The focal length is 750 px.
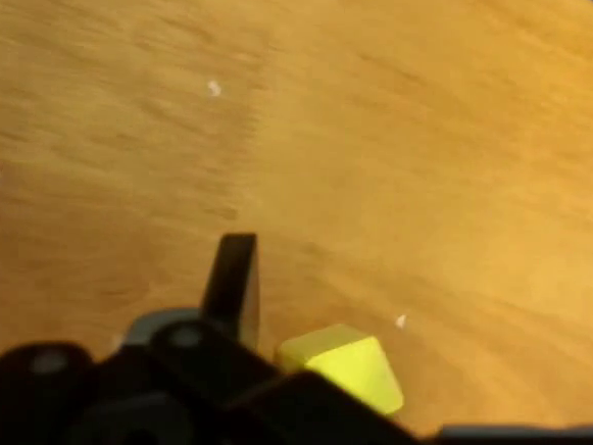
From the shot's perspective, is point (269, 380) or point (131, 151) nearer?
point (269, 380)

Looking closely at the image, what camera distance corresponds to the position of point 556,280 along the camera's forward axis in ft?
1.27

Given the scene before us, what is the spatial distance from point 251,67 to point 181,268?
96mm

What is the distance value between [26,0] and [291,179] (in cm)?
13.4

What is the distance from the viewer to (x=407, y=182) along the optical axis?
0.36 metres

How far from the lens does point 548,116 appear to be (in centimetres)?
38.8

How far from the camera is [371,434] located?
8.7 centimetres

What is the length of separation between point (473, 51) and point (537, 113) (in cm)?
4.8

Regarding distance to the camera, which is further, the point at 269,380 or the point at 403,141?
the point at 403,141

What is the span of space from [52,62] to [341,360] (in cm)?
17.2

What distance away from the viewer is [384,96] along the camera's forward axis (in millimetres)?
359

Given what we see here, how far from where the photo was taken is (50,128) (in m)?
0.31

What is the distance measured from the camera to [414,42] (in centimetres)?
36.5

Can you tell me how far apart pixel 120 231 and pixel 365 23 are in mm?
151

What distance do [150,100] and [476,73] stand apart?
0.16 metres

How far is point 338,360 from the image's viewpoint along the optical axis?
314 millimetres

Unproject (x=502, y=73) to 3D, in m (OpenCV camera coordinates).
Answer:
(0.106, -0.077, 0.380)

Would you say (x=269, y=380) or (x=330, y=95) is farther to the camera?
(x=330, y=95)

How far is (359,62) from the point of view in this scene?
1.166 feet

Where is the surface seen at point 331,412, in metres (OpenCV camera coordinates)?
(0.004, 0.023, 0.091)

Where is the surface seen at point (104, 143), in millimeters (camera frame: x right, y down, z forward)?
(-80, -33, 319)
